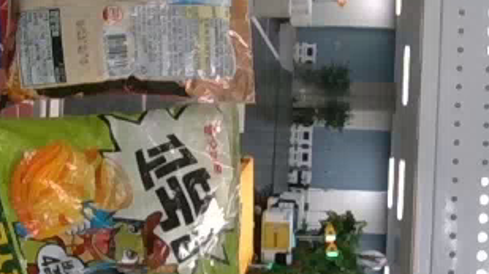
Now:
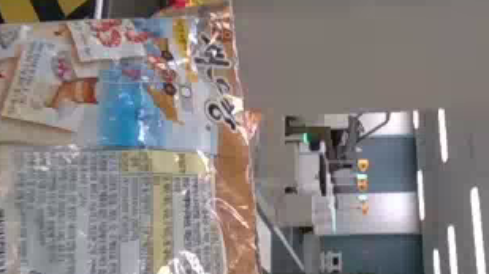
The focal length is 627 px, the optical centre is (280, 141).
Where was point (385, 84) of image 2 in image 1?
out of view
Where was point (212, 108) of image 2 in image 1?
out of view
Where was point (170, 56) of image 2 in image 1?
out of view
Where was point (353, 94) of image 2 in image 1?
out of view
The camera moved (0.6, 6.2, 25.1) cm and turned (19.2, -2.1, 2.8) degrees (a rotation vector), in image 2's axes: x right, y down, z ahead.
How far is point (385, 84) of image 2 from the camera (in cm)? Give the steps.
Match in image 1: out of view, so can't triangulate
Depth ≈ 209.8 cm
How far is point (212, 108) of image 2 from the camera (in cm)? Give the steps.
Match in image 1: out of view, so can't triangulate
Depth ≈ 29.5 cm
